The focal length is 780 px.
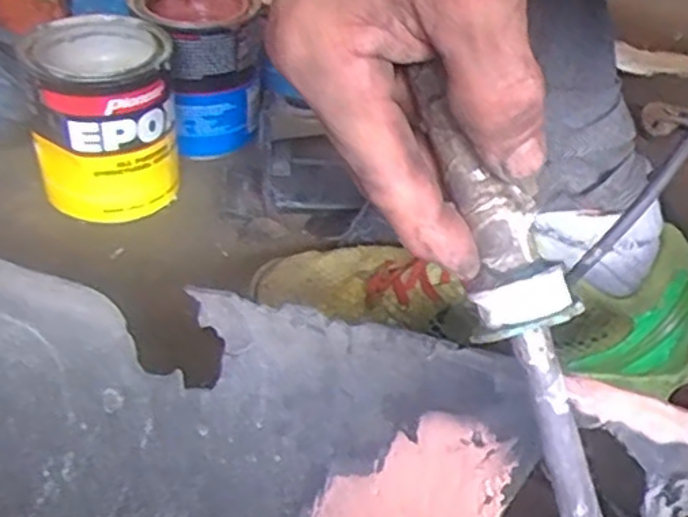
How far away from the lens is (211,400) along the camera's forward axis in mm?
329

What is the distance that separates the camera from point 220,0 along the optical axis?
25.80 inches

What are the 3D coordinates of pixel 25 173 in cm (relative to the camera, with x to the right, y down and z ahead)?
(-25.0, -6.7, 60.8)

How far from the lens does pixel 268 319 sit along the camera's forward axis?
0.320 m

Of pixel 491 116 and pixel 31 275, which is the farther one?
pixel 31 275

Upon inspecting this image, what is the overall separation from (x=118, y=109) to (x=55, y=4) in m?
0.234

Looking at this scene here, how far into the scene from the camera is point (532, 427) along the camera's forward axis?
25.8 cm

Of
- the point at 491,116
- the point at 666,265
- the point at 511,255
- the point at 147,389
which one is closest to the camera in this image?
the point at 491,116

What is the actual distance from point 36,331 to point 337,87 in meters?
0.241

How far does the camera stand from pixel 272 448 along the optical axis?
1.032 feet

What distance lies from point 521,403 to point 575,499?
3.8 centimetres

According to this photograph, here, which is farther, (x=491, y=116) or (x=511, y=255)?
(x=511, y=255)

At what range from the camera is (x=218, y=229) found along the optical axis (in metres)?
0.568

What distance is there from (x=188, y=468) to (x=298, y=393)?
6.4cm

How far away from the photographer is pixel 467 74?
0.199m

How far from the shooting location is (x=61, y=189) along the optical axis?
55.7 centimetres

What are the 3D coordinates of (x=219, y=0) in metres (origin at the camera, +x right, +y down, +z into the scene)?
(-0.106, -0.219, 0.656)

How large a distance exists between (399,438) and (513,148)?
12.6cm

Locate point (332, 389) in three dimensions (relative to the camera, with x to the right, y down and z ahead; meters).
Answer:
(-0.005, 0.052, 0.306)

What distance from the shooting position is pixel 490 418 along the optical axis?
268 mm

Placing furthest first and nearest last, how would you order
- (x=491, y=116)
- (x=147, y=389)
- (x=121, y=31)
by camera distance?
1. (x=121, y=31)
2. (x=147, y=389)
3. (x=491, y=116)

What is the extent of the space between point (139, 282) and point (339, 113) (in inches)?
13.85

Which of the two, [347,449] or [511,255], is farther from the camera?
[347,449]
